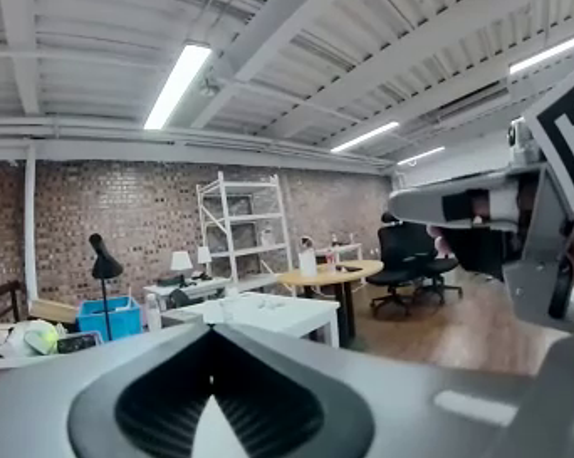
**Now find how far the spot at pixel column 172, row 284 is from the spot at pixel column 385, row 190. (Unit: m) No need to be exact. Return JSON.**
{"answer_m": 6.5}

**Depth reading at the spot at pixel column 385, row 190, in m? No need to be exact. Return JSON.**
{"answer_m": 7.4}

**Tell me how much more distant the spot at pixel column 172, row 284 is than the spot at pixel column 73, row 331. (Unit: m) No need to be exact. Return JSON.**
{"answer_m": 1.6}

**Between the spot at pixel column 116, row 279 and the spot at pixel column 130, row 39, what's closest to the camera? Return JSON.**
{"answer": "spot at pixel column 130, row 39"}

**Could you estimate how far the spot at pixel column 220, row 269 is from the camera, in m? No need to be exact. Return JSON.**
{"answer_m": 3.4}

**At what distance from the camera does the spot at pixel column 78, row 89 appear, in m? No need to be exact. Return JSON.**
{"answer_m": 1.8}

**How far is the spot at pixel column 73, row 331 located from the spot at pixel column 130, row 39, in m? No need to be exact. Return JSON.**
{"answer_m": 2.3}

